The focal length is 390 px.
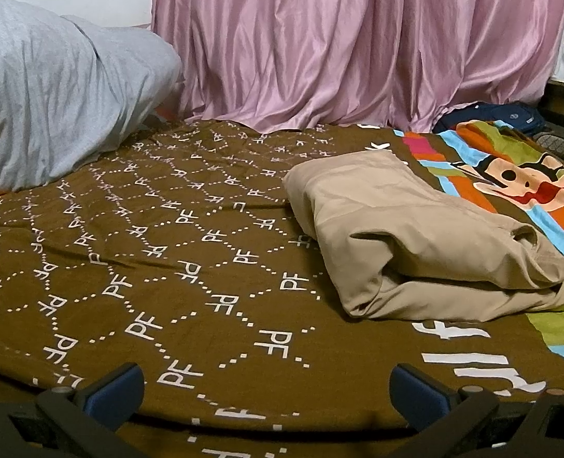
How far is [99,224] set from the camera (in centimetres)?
51.1

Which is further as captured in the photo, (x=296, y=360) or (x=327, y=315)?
(x=327, y=315)

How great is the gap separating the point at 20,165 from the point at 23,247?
0.335 meters

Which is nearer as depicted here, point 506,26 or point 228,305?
point 228,305

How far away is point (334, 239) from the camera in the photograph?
1.084 feet

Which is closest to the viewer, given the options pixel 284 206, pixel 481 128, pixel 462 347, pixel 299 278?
pixel 462 347

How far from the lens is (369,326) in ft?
1.047

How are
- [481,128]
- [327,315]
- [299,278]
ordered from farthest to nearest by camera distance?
[481,128]
[299,278]
[327,315]

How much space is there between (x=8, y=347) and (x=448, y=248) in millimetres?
380

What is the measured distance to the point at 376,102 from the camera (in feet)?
4.574

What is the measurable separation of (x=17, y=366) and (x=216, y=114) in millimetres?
1323

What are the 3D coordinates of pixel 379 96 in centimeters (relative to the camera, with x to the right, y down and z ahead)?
(36.9, -50.9, 138.4)

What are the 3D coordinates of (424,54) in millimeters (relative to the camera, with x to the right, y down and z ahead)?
(566, -709, 1358)

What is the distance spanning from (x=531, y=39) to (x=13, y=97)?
1.891 m

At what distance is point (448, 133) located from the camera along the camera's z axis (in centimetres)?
118.7

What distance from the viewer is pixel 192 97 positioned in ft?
4.744

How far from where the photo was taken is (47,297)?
338mm

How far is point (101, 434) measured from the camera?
65 mm

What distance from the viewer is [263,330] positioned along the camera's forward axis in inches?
12.20

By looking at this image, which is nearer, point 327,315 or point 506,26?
point 327,315

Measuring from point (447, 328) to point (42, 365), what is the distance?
0.332 meters

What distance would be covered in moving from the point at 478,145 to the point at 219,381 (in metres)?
1.110

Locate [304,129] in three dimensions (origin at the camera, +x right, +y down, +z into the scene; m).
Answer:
(0.067, -0.299, 1.132)
